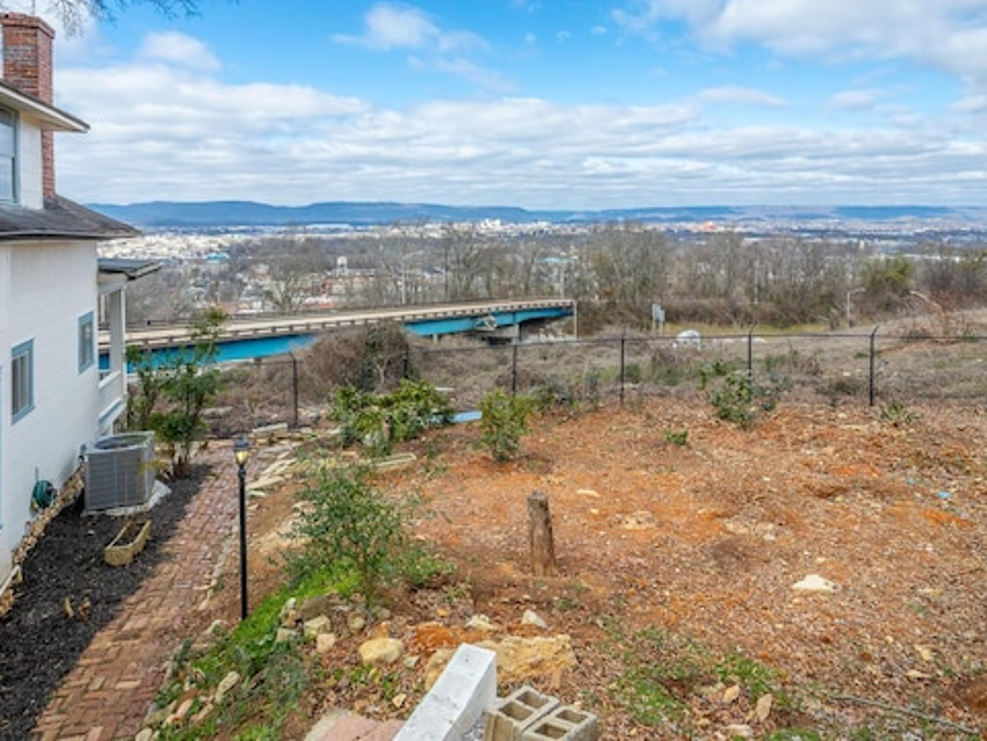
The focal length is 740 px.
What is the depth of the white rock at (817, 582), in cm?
607.4
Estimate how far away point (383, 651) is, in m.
4.654
